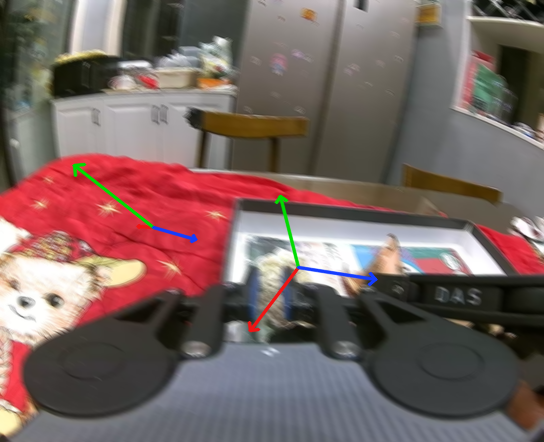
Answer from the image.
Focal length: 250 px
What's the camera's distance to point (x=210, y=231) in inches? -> 10.1 inches.
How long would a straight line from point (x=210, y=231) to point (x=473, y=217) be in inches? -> 21.3 inches.
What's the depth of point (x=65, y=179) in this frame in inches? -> 11.7 inches.
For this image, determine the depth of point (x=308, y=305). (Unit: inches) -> 3.8 inches.
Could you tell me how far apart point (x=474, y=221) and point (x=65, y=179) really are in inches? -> 30.2 inches.
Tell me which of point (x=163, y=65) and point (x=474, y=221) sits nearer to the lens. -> Point (x=474, y=221).
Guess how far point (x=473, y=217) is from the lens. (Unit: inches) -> 17.1 inches.
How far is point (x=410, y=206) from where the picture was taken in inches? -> 16.6 inches.
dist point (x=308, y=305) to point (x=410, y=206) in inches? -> 16.1 inches.
